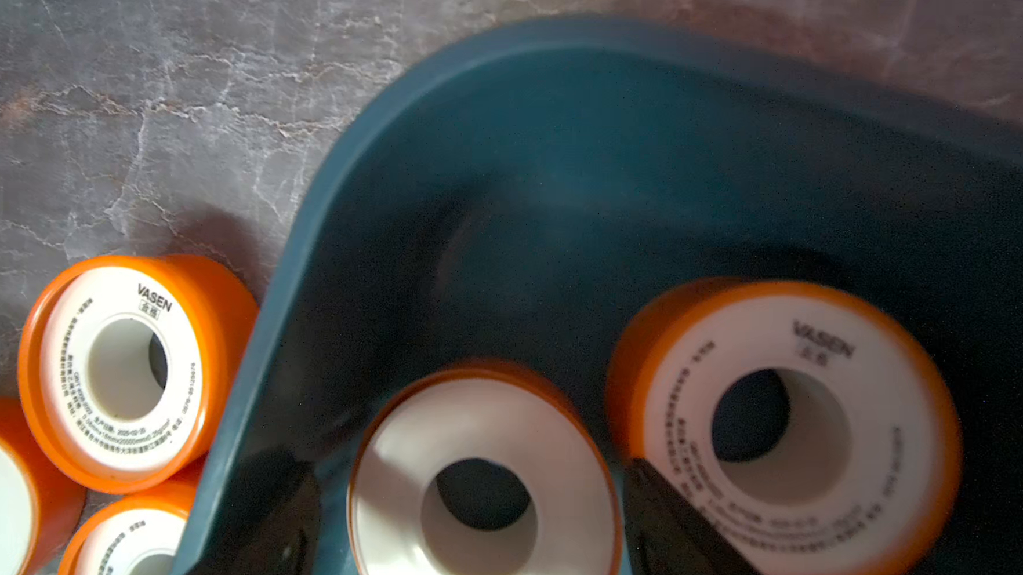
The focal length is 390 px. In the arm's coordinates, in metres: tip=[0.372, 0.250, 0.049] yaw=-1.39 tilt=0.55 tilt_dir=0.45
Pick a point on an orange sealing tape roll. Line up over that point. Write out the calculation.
Orange sealing tape roll: pixel (137, 329)
Going straight down, the gripper lands at: (469, 478)
Offset right in the picture ≈ -0.123 m
Offset up in the picture ≈ 0.031 m
Picture right, in the arm's axes = (cos(yaw), sin(yaw)) = (cos(-1.39), sin(-1.39)) = (0.180, -0.984)
Picture up, in the arm's axes = (-sin(yaw), cos(yaw)) = (0.984, 0.180)
Move = offset right * picture right + offset up * picture up = -0.123 * (0.180, -0.984) + 0.031 * (0.984, 0.180) = (0.008, 0.127) m
New position = tip + move = (0.372, 0.250) + (0.008, 0.127) = (0.380, 0.377) m
Distance to move = sqrt(0.008^2 + 0.127^2) = 0.127 m
Lined up to begin with (within 0.02 m)? 0.127 >= 0.02, so no
